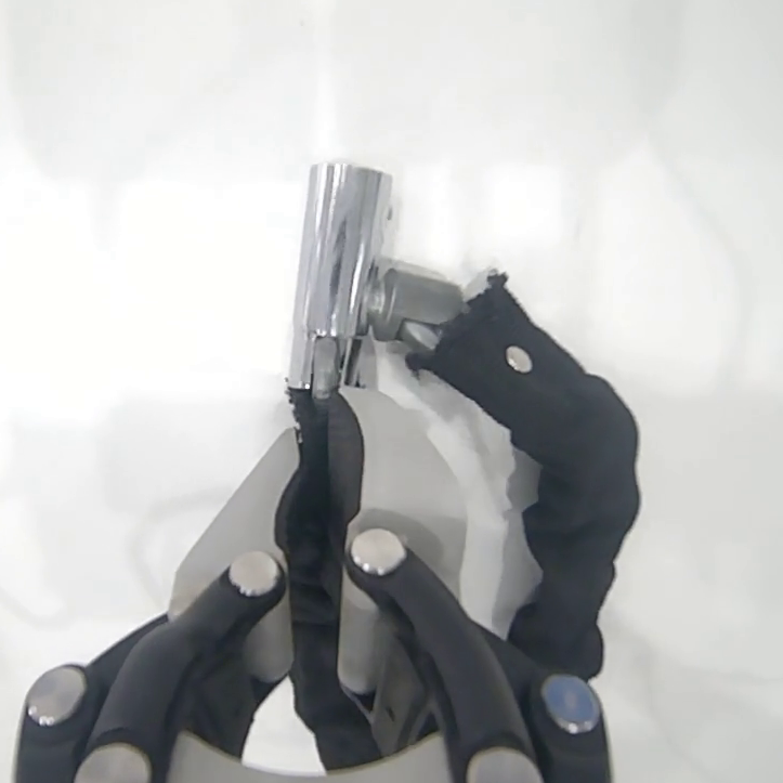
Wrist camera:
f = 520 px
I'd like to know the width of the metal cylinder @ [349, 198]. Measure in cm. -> 1.6 cm.
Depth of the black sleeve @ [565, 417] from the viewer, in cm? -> 11.8 cm.
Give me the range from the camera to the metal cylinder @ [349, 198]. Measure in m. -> 0.108 m.
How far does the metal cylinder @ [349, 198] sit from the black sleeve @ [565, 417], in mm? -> 68 mm.
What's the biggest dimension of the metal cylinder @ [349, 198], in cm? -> 4.9 cm.
